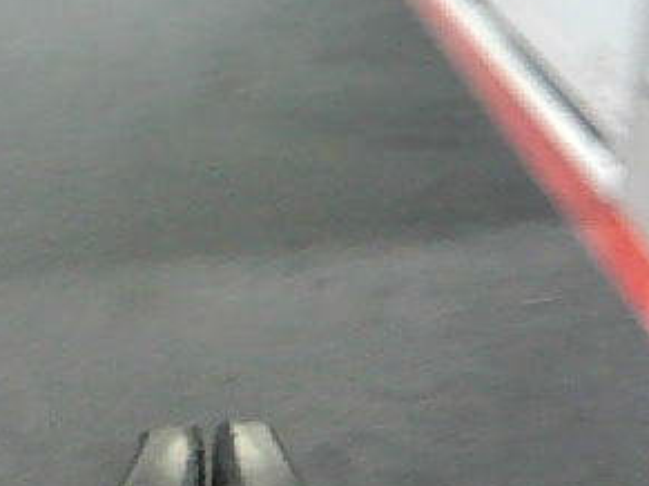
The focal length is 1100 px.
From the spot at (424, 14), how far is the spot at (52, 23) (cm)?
39.2 cm
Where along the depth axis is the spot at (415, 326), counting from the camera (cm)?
63.5 cm
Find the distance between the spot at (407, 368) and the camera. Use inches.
23.5 in
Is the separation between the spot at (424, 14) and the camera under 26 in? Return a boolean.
False
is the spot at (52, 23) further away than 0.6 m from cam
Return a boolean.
True
